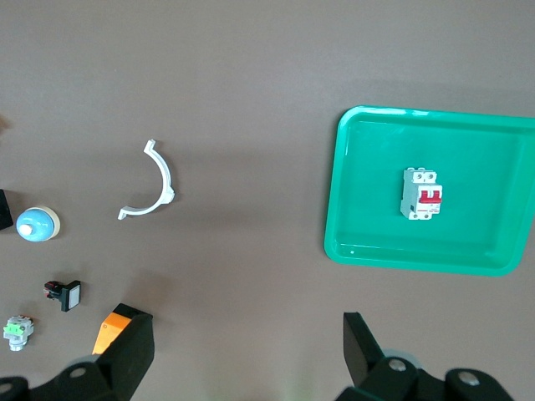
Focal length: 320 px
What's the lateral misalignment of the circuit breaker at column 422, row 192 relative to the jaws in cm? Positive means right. 24.2
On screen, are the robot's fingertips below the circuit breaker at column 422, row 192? yes
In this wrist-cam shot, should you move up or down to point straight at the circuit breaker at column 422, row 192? up
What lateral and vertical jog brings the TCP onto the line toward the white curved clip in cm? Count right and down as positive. [-15.7, -2.8]
